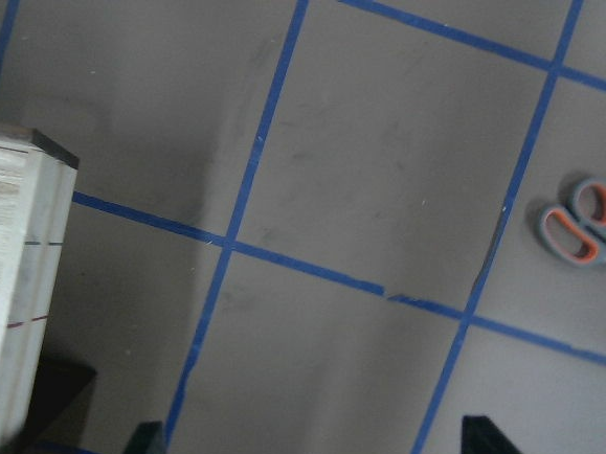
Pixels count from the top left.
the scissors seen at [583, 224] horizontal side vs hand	right
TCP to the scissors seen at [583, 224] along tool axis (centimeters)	29.9
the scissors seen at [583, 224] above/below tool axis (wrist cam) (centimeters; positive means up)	5.4
